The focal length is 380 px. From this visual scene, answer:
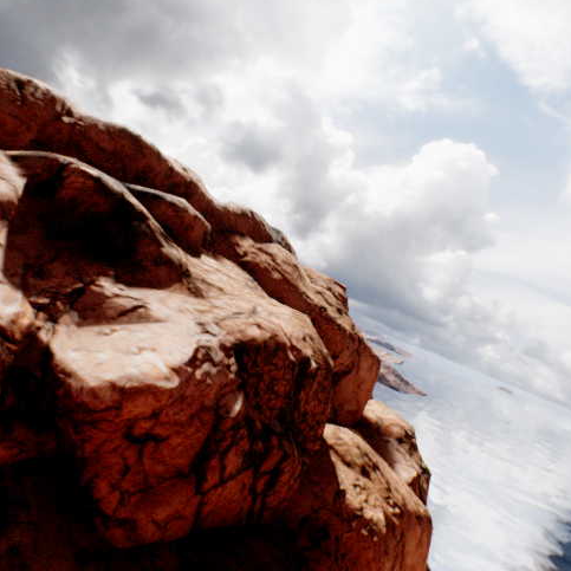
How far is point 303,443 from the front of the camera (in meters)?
21.4

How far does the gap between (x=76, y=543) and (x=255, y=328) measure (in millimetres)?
10628

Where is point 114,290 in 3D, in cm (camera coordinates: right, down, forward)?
(-804, 18, 1728)

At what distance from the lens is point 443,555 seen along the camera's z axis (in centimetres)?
5434

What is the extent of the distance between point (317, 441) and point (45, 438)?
1376 centimetres

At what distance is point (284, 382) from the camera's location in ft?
61.3

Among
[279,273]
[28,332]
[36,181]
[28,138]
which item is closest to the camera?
[28,332]

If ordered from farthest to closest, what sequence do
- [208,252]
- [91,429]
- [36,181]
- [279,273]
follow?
[279,273] → [208,252] → [36,181] → [91,429]

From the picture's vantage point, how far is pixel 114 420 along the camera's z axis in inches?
491

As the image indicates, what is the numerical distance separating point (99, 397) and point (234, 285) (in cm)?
1360

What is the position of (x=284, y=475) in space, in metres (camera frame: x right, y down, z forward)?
(-0.14, 8.70, 18.49)

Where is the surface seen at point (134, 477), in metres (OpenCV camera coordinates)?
(-5.43, 6.73, 13.85)

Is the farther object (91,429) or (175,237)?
(175,237)

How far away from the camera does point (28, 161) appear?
1900cm

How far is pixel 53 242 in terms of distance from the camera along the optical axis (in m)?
17.3

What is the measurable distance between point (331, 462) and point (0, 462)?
17.8 metres

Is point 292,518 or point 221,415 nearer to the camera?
point 221,415

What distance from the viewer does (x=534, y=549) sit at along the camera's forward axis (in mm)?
67456

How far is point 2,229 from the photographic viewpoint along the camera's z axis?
15.3 metres

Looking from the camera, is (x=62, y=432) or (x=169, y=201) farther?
(x=169, y=201)

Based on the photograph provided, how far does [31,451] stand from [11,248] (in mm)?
8012

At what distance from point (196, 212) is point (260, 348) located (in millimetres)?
13665

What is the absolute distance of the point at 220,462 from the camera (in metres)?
15.8
